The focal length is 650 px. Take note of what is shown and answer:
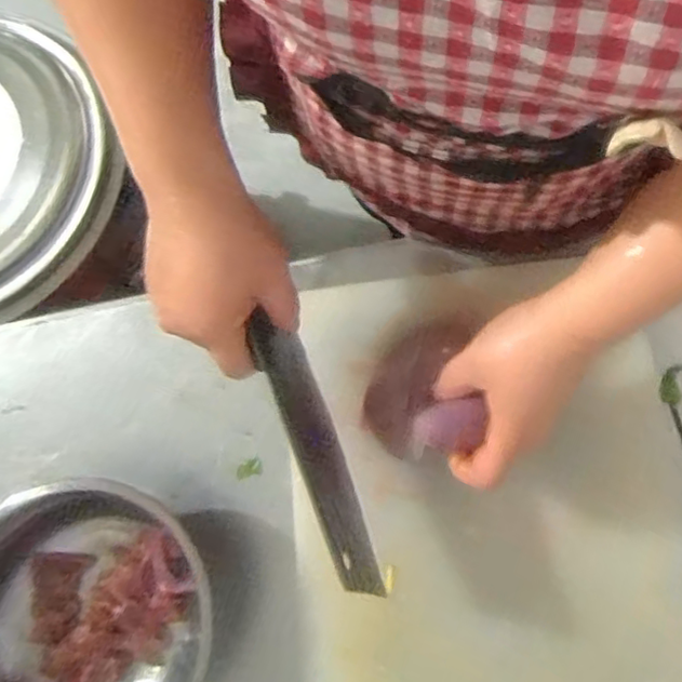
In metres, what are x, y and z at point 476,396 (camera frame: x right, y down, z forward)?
(0.087, 0.033, 0.415)

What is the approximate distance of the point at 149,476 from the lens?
55.0 centimetres

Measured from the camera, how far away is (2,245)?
74.4cm

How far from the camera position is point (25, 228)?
743 millimetres

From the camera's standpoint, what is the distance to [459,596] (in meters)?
0.501

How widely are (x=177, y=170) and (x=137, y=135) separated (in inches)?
1.08

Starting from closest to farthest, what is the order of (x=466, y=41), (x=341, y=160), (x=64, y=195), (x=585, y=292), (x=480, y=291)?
(x=466, y=41)
(x=585, y=292)
(x=341, y=160)
(x=480, y=291)
(x=64, y=195)

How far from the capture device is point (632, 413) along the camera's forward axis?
486 millimetres

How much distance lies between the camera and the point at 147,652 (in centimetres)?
53.2

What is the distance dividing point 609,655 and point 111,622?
0.345m

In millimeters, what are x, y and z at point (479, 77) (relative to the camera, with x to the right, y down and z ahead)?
(45, -87, 198)

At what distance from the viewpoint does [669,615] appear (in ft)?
1.507

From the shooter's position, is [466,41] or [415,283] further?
[415,283]

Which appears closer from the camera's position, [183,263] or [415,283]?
[183,263]

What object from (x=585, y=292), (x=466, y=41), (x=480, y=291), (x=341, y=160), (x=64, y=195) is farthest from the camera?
(x=64, y=195)

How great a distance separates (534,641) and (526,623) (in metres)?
0.012

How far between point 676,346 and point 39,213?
650 mm

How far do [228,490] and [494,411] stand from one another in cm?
23.0

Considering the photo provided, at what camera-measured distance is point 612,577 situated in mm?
473

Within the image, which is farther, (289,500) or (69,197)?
(69,197)

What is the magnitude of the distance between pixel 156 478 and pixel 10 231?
0.361 meters

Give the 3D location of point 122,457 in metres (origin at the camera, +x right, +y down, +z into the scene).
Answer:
(-0.161, 0.082, 0.558)

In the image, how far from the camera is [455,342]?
1.629 ft
